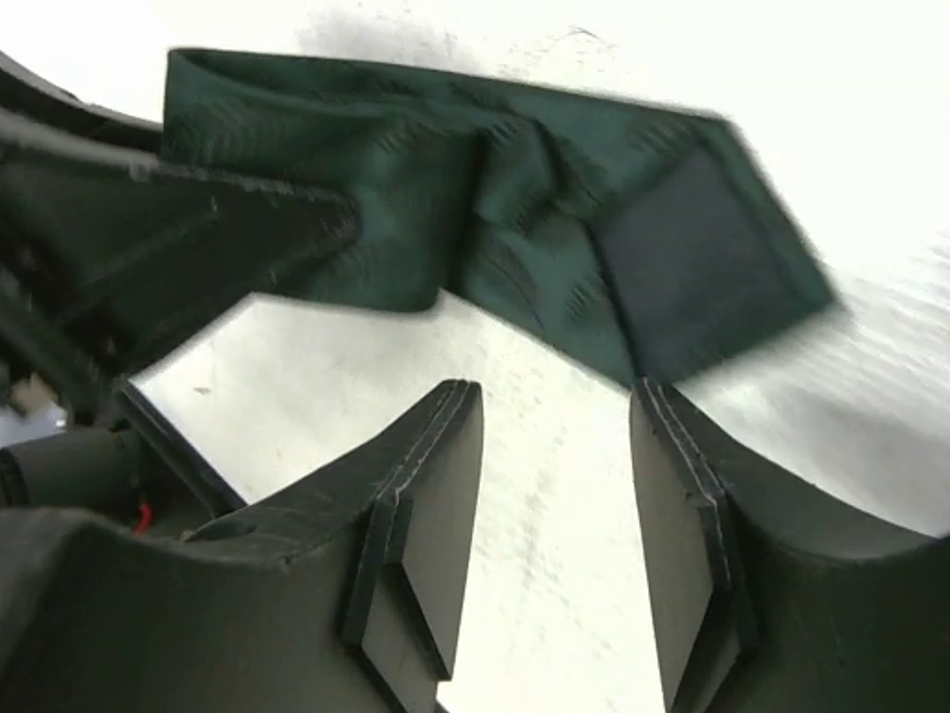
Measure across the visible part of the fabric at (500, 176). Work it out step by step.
True size ≈ 7.1 cm
Endpoints: (478, 305), (517, 84)
Apparent size = √((517 − 478)² + (305 − 84)²) = 224 px
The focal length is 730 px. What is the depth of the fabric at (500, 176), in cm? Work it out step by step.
Depth = focal length × true size / apparent size = 730 × 7.1 / 224 = 23.1 cm
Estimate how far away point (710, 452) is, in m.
0.10
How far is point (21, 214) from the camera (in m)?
0.18
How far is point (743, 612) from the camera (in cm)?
6.3
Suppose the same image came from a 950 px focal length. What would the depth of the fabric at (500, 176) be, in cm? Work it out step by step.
Depth = focal length × true size / apparent size = 950 × 7.1 / 224 = 30.1 cm
